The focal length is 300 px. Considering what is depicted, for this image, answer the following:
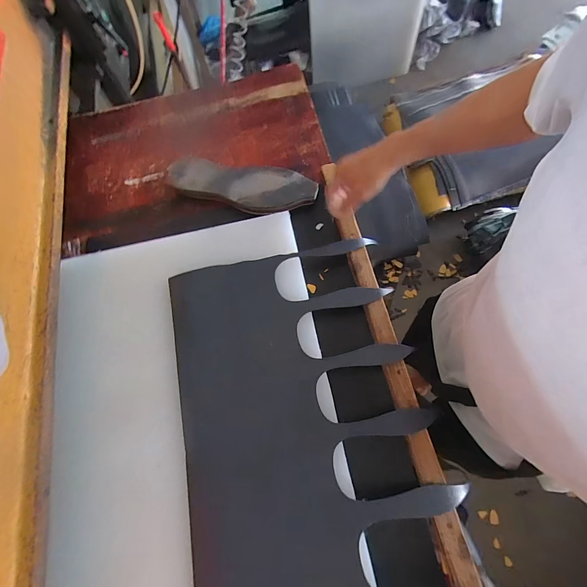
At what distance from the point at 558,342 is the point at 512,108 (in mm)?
296

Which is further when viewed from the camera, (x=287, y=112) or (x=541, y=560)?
(x=541, y=560)

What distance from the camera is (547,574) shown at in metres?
1.06

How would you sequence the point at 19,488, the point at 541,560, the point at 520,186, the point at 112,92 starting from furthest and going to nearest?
1. the point at 520,186
2. the point at 541,560
3. the point at 112,92
4. the point at 19,488

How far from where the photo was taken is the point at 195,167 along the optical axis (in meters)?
0.67

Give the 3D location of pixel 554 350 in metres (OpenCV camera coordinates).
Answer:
(0.225, 0.049, 0.262)

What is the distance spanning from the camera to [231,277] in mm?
548

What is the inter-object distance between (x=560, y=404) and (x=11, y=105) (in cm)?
97.8

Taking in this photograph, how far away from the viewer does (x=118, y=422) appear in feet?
1.60

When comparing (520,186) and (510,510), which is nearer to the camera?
(510,510)

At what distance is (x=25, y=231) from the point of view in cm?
53.3

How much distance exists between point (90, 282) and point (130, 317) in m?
0.10

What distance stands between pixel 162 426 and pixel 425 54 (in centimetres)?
248.7

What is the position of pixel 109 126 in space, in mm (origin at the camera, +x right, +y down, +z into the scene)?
(-468, -424, 775)

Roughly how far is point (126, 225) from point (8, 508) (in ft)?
1.67

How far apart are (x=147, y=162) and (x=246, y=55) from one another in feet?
5.04

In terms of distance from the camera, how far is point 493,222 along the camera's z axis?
4.042 ft

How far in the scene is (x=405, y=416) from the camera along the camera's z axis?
0.47 m

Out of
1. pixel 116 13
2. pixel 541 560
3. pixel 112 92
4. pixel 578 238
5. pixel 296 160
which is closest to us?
pixel 578 238

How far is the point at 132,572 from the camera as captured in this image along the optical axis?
1.374 ft

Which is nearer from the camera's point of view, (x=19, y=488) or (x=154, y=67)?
(x=19, y=488)

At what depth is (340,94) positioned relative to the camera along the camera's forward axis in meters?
1.85

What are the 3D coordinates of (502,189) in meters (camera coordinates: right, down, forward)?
(0.987, -0.491, 1.434)
